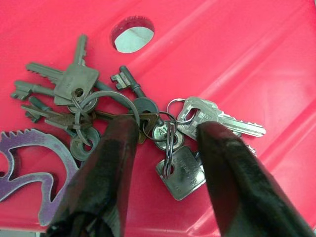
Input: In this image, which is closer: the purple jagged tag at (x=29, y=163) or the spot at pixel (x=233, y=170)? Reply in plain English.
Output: For the purple jagged tag at (x=29, y=163) versus the spot at pixel (x=233, y=170), closer to the camera is the spot at pixel (x=233, y=170).
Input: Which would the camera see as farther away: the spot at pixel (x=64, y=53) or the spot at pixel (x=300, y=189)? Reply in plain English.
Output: Of the spot at pixel (x=64, y=53) and the spot at pixel (x=300, y=189), the more remote from the camera is the spot at pixel (x=64, y=53).
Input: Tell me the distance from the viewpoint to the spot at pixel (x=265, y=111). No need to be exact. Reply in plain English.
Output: The spot at pixel (x=265, y=111) lies at roughly 12 centimeters from the camera.
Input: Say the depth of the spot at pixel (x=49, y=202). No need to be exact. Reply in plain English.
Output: The camera's distance to the spot at pixel (x=49, y=202) comes out to 10 centimeters.
